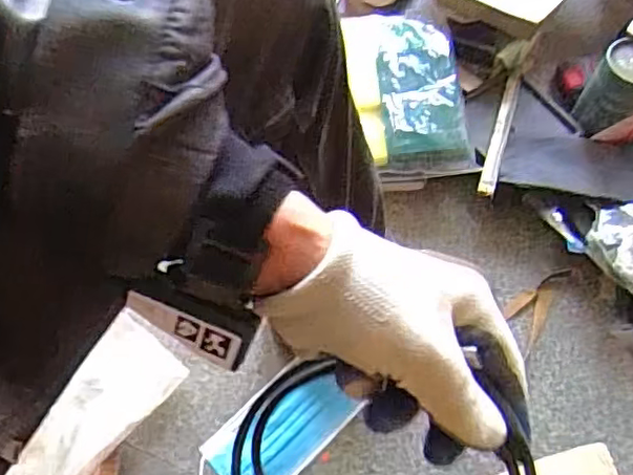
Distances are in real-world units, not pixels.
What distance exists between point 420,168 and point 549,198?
0.152 m

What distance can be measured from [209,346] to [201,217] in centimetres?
7.5

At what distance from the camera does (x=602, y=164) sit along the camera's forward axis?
0.756 m

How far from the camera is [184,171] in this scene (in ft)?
0.870

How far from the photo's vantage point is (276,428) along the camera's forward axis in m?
0.683

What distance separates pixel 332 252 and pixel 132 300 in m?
0.108

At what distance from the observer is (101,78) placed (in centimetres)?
25.5

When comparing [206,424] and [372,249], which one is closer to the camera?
[372,249]

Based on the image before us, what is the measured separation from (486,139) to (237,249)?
566 mm

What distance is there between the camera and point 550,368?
72.5 cm

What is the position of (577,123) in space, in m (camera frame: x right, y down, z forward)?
(0.316, -0.139, 0.784)

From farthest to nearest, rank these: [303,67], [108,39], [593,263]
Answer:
[593,263], [303,67], [108,39]

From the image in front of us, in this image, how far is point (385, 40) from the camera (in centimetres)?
78.6

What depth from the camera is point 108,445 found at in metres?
0.653

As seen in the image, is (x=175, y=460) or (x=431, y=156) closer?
(x=175, y=460)

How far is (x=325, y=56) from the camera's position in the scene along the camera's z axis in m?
0.376

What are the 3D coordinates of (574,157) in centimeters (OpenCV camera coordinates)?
(30.3, -9.4, 76.2)

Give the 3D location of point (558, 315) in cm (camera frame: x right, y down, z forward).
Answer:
(27.5, 8.8, 74.4)

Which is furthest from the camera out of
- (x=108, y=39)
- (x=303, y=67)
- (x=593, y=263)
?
(x=593, y=263)

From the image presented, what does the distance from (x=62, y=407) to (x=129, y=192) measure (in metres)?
0.493

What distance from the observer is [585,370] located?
2.375 ft

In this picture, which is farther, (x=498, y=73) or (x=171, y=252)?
(x=498, y=73)

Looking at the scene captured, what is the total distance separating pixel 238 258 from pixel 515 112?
605 millimetres
